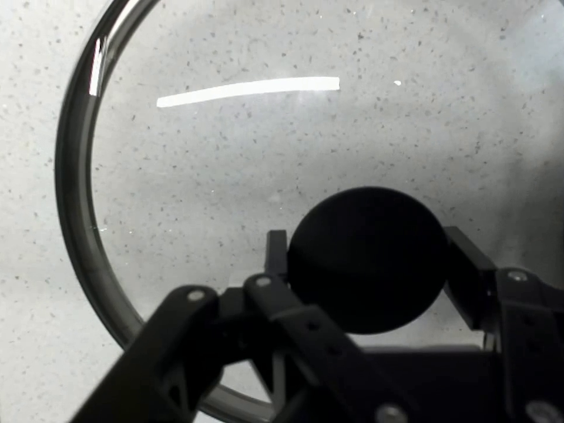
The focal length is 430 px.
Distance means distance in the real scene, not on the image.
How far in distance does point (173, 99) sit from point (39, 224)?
13.1cm

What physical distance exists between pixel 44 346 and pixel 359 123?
0.29 meters

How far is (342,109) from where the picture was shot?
0.881 ft

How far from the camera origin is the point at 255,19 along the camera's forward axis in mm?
251

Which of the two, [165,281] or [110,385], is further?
[165,281]

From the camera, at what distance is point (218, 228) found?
298 millimetres

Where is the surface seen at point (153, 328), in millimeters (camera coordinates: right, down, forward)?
(-30, 28, 102)

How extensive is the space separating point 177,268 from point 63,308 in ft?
0.31

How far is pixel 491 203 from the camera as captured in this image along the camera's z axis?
11.39 inches

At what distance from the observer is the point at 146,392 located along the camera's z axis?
8.3cm

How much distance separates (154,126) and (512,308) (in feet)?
0.77

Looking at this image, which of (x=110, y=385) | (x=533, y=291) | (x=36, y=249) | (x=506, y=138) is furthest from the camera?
(x=36, y=249)

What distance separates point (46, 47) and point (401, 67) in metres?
0.21

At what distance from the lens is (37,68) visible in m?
0.26

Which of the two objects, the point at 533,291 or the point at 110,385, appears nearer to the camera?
the point at 110,385

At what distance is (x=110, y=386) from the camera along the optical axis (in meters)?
0.08

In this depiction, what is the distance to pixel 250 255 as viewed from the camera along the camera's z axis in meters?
0.30

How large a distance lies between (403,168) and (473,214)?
60 millimetres

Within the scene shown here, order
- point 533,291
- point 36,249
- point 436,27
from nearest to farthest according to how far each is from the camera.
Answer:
point 533,291 → point 436,27 → point 36,249

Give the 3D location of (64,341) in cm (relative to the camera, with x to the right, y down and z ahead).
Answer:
(-16.7, 10.0, 33.3)

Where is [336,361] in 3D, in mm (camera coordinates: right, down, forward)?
(10, 29, 82)

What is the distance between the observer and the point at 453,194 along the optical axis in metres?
0.29

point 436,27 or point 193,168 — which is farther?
point 193,168
